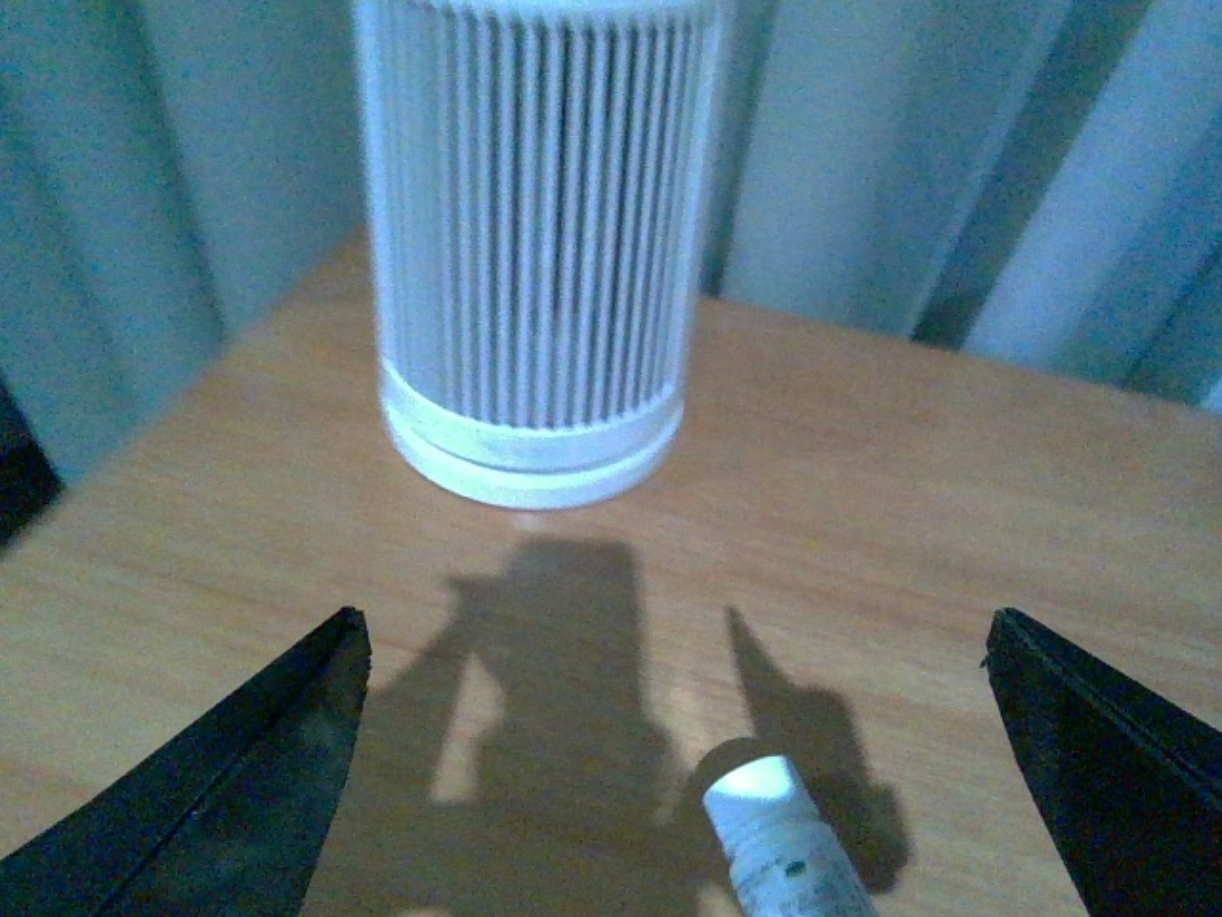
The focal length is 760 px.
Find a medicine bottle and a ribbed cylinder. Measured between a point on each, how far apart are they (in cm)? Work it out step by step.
Medicine bottle: at (772, 841), depth ≈ 17.4 cm
Ribbed cylinder: at (535, 249), depth ≈ 21.6 cm
Gap in the image plane ≈ 15.9 cm
Depth gap = 21.6 − 17.4 = 4.2 cm
Distance = √(gap in the image plane² + depth gap²) = √(15.9² + 4.2²) = 16.4 cm
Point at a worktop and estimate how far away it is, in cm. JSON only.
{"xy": [955, 478], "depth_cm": 31.0}
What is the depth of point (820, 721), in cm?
21.9
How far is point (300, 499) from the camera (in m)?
0.26
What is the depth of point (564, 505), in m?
0.27
